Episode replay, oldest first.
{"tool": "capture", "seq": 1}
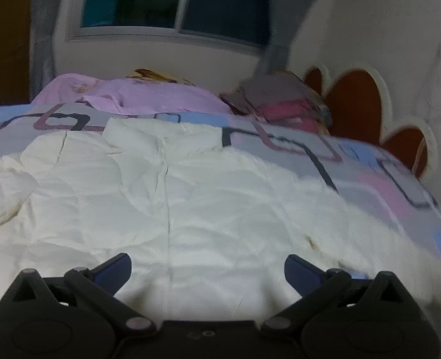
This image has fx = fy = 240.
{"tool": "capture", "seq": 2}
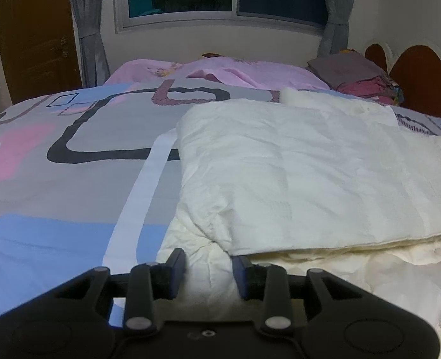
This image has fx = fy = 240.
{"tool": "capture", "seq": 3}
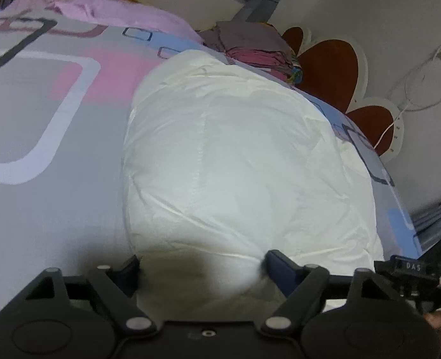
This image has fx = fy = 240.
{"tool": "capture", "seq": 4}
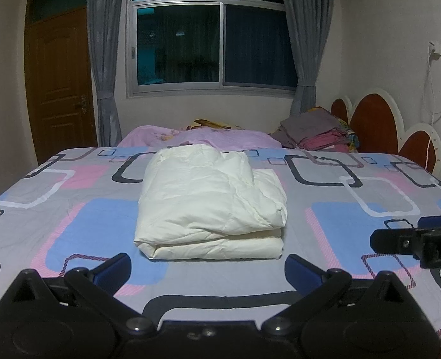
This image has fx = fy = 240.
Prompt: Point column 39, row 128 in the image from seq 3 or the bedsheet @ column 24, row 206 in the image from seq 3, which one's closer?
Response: the bedsheet @ column 24, row 206 in the image from seq 3

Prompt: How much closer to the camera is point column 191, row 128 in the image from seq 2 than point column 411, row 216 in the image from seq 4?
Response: 0.296 meters

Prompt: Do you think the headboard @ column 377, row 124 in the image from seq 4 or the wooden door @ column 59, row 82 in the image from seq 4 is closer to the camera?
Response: the headboard

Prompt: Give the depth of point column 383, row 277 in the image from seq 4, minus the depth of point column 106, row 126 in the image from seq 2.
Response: -0.256 meters

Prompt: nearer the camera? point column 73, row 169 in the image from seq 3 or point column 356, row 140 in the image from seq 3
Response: point column 73, row 169 in the image from seq 3

